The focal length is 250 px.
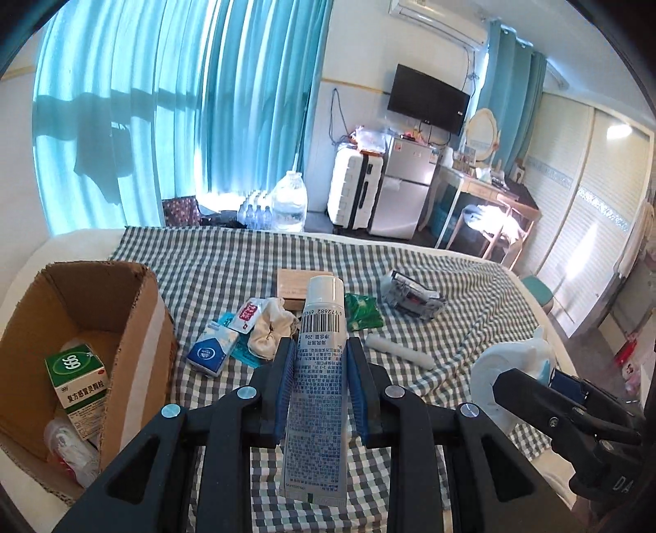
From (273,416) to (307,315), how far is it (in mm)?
58

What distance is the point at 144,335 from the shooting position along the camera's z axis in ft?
0.709

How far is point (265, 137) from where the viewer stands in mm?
1798

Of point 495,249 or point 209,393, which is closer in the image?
point 209,393

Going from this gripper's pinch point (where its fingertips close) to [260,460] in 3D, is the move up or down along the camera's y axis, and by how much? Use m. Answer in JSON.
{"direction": "down", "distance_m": 0.177}

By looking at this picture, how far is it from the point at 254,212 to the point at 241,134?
785 millimetres

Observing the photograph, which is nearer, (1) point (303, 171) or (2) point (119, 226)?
(2) point (119, 226)

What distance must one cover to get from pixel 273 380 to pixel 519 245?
80.64 inches

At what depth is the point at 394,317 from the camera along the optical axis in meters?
0.445

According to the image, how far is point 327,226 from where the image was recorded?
1.953 meters

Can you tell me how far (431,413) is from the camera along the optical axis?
2.75 inches

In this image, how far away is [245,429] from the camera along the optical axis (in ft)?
0.215

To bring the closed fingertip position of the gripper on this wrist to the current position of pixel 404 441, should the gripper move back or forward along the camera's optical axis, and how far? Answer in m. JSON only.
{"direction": "back", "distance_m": 0.074}

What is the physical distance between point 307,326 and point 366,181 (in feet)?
5.639

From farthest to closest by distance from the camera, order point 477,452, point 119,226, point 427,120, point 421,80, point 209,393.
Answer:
point 427,120, point 421,80, point 119,226, point 209,393, point 477,452

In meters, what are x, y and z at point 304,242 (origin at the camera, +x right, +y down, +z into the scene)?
(-0.032, -0.080, 0.535)

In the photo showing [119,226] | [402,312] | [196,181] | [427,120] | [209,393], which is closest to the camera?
[209,393]

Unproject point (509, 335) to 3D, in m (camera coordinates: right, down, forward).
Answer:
(0.434, 0.126, 0.442)

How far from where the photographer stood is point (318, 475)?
0.078 m

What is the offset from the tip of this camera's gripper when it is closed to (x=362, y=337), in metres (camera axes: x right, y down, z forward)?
(0.073, 0.060, 0.275)

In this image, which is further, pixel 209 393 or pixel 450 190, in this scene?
pixel 450 190

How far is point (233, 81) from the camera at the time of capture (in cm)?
144.4

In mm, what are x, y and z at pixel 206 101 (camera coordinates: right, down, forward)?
(-888, -1423, 1481)

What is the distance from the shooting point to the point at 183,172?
1.601 meters

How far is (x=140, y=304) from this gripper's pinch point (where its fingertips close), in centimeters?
20.1

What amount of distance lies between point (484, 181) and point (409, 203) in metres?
0.736

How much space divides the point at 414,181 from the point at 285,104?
1.174 m
